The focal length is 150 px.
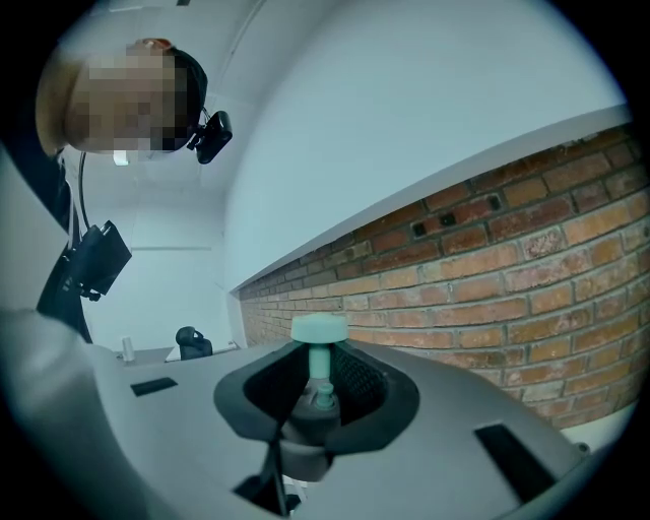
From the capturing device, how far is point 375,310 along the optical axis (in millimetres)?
465

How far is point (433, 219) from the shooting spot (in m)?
0.327

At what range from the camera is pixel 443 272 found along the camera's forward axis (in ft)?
1.032

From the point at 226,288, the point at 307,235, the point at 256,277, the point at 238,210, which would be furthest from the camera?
the point at 226,288

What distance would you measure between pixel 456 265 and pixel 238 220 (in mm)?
1594

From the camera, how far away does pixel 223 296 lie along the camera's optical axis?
2055 millimetres

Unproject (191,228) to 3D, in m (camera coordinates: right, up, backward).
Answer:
(-2.013, 0.567, -1.949)

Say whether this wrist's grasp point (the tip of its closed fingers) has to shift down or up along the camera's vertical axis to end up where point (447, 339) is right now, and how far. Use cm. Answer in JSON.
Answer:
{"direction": "down", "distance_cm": 13.7}

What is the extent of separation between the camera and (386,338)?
430 millimetres

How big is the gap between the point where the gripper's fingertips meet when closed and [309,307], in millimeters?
655

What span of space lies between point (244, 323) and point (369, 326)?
2.021 metres

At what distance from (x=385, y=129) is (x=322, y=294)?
603 mm

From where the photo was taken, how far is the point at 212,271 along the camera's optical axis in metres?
2.041

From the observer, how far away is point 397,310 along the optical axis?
1.342 feet

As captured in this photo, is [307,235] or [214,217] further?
[214,217]

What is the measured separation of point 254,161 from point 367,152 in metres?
1.063

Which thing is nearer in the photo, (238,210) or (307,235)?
(307,235)

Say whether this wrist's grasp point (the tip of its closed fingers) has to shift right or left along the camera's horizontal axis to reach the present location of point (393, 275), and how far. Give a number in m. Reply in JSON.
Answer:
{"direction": "right", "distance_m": 0.219}

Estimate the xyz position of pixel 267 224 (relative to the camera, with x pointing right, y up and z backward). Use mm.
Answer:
(-270, 201, -750)

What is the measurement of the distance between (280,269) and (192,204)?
2.360 meters

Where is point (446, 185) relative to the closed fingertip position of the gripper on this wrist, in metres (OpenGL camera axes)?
(0.271, 0.218, -0.140)

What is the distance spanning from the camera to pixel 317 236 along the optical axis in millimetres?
453

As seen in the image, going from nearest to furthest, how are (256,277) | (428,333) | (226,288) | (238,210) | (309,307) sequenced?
(428,333), (309,307), (256,277), (238,210), (226,288)

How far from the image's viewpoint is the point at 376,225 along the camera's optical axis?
1.490 ft

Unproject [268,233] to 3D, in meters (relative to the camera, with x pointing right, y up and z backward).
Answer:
(-0.260, 0.156, -0.741)

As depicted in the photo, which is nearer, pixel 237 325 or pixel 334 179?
pixel 334 179

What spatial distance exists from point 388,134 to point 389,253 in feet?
1.006
